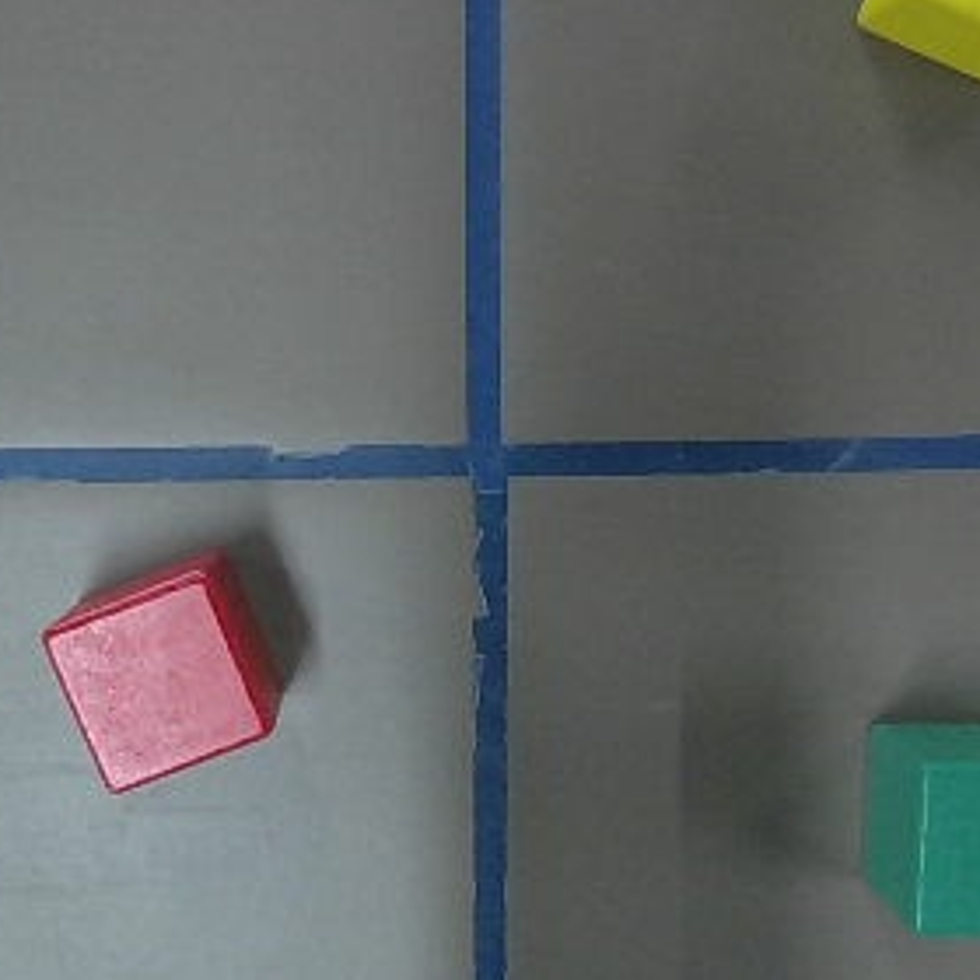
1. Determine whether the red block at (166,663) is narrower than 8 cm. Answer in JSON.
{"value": true}
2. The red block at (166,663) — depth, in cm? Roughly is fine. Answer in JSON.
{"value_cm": 44}
